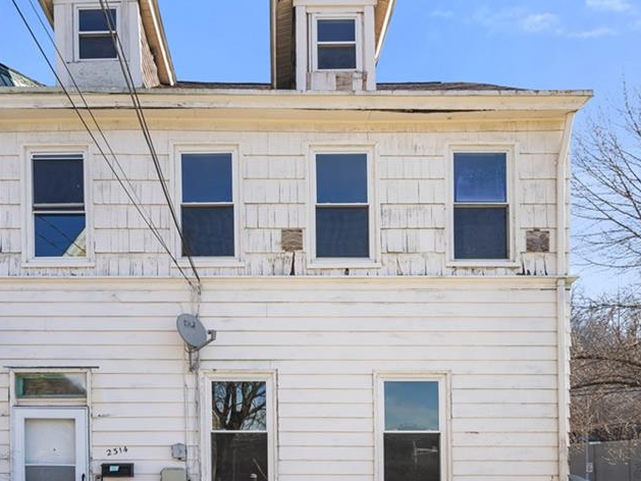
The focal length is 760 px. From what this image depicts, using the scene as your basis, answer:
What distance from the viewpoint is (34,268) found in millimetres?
10008

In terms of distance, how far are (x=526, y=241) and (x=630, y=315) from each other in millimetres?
7691

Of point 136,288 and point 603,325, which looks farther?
point 603,325

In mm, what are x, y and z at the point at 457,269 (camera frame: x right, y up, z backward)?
(1833, -396, -10348)

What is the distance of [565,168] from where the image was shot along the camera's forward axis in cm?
1044

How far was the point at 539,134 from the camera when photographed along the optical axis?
10581mm

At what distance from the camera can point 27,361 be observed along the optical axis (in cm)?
988

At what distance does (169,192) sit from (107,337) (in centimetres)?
212

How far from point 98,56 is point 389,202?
15.4 feet

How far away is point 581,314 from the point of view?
17.5 m

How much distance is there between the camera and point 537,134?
1059 centimetres

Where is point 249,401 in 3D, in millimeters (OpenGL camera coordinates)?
(-955, -2148, -10067)

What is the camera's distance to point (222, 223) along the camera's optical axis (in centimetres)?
1035

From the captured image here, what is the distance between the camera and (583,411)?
1769cm

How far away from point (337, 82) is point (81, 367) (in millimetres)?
5347

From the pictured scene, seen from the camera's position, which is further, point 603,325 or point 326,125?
point 603,325

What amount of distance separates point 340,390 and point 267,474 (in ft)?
4.83

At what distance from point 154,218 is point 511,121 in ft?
16.5

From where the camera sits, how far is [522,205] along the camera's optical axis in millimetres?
10487

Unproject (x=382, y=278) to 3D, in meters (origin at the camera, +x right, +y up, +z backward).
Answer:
(0.83, -0.51, -10.23)

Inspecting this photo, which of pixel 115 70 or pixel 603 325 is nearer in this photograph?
pixel 115 70
